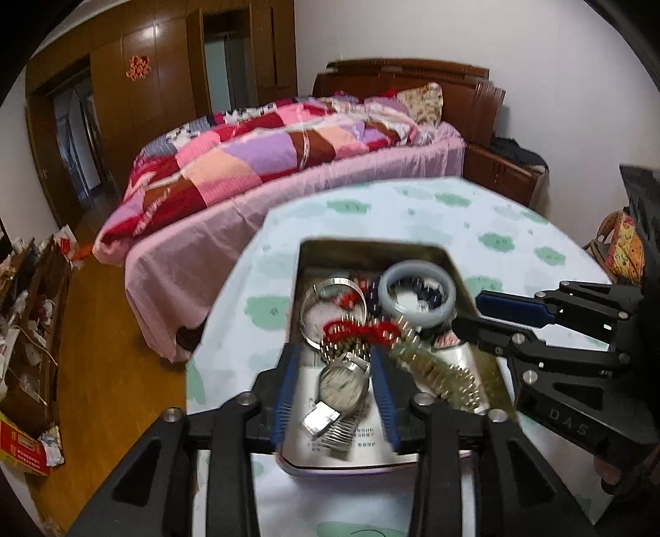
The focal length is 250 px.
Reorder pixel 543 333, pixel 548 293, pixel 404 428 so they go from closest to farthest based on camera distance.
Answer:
pixel 404 428
pixel 548 293
pixel 543 333

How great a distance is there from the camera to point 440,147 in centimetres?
122.2

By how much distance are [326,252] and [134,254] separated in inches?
26.51

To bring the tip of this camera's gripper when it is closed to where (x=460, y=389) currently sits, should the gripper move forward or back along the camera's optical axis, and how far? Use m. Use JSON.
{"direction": "forward", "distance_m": 0.019}

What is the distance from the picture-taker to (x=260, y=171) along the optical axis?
2.526ft

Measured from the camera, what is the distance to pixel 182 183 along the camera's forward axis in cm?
66.6

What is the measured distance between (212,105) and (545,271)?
410.8cm

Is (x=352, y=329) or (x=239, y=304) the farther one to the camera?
(x=239, y=304)

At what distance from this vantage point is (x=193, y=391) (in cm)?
19.8

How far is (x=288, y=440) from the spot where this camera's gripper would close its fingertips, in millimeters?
72

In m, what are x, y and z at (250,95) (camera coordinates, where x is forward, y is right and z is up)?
(2.391, -1.024, 2.360)

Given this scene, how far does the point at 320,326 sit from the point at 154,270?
0.654 m

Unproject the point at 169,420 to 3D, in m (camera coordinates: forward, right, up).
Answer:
(0.061, -0.053, -0.044)

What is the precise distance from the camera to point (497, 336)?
11.3 cm

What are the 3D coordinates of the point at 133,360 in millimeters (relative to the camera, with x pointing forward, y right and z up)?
(822, -876, -332)

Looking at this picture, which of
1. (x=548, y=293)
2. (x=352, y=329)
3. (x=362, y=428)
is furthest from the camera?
(x=352, y=329)

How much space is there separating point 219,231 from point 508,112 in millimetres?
1968

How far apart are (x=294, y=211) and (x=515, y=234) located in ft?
1.168

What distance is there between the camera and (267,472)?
132 mm

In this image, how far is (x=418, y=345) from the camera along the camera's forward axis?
0.584 ft

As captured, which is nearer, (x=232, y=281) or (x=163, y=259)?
(x=232, y=281)

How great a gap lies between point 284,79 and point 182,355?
11.252 feet

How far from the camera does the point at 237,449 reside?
0.180 feet

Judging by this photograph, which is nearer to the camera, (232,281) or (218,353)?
(218,353)

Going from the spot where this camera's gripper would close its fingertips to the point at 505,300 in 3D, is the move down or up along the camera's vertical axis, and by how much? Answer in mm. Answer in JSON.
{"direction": "up", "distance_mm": 26}

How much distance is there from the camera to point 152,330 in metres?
0.669

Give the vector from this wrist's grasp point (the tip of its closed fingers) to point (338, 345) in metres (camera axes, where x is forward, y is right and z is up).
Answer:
(0.048, 0.005, -0.008)
